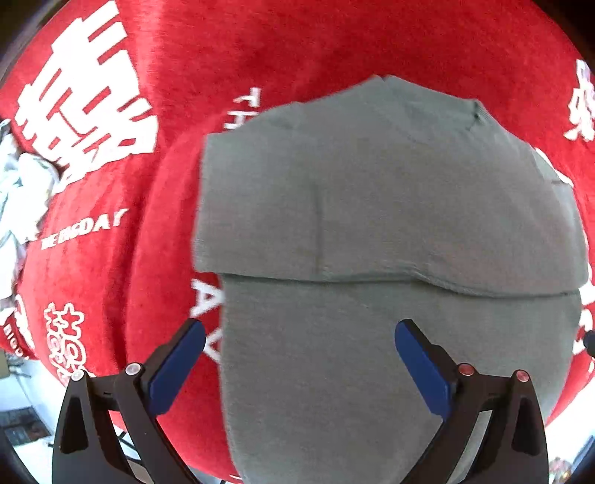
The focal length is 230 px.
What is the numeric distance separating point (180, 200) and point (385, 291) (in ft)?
0.709

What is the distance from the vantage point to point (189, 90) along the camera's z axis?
213 millimetres

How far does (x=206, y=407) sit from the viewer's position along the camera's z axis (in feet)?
0.575

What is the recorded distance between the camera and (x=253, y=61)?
0.605 feet

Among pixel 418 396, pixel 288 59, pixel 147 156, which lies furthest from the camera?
pixel 147 156

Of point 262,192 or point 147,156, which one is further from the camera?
point 147,156

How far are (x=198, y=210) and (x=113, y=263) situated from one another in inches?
6.35

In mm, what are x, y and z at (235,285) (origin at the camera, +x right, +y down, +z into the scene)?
(-48, 25, 171)

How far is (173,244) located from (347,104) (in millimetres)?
231

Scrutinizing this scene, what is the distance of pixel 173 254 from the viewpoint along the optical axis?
0.665 feet

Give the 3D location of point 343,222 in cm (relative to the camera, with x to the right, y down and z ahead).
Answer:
(3.1, -2.1, 15.9)

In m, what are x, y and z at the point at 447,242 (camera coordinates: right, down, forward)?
(0.113, -0.008, 0.149)

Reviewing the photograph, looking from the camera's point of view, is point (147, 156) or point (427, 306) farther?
point (147, 156)

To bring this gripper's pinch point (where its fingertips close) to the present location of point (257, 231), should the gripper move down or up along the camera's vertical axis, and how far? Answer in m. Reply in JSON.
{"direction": "up", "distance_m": 0.052}

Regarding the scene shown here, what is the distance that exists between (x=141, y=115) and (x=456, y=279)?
18.30 inches

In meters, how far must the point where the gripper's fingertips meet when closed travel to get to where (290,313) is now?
0.028

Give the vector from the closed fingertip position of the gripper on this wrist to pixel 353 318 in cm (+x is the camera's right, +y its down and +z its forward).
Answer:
(3.6, 0.9, 1.5)

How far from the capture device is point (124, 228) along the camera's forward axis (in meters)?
0.242

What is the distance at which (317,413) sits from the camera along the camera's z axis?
0.465ft

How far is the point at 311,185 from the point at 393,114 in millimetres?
127

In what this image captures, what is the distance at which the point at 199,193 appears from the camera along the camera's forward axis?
0.689 ft

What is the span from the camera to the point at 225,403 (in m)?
0.153

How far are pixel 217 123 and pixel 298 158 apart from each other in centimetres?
13.9

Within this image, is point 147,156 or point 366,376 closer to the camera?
point 366,376

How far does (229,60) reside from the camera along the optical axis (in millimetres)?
181

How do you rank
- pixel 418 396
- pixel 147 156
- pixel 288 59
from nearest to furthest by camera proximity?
pixel 418 396, pixel 288 59, pixel 147 156

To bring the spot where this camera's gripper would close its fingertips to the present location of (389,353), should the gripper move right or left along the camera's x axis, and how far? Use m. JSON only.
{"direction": "right", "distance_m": 0.062}
